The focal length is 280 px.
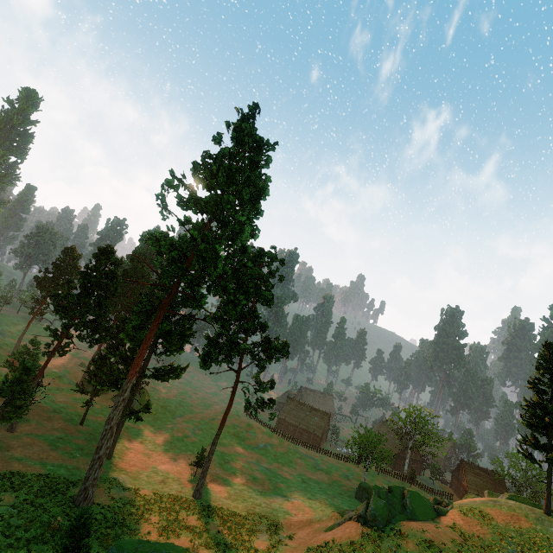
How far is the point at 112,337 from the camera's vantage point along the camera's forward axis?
42594mm

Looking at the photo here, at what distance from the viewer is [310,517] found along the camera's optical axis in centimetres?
3259

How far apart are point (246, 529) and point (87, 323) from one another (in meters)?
30.1

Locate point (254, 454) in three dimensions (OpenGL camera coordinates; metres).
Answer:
(-4.11, -33.11, -51.56)

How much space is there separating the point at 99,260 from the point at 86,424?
25639 mm

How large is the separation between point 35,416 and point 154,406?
927 inches

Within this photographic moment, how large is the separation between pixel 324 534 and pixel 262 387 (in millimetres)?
14400

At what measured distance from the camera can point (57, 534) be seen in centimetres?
1922

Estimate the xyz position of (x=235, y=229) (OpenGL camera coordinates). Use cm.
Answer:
(-409, 469, -2756)

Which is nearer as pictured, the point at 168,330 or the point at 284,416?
the point at 168,330

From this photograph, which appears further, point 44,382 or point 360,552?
point 44,382

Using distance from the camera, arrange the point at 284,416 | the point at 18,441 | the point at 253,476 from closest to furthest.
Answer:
the point at 18,441 < the point at 253,476 < the point at 284,416

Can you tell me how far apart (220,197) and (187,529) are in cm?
3071

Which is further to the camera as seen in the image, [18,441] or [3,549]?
[18,441]

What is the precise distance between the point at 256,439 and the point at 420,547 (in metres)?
41.1

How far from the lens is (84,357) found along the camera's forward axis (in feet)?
232

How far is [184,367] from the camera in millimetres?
39375

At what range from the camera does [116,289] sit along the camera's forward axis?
38719mm

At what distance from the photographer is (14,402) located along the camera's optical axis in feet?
96.3

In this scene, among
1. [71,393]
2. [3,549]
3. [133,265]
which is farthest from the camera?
[133,265]

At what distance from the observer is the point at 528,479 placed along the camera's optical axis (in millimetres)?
63219

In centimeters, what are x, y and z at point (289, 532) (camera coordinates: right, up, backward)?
(127, -2591, -2797)

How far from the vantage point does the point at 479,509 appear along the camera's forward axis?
26531 millimetres
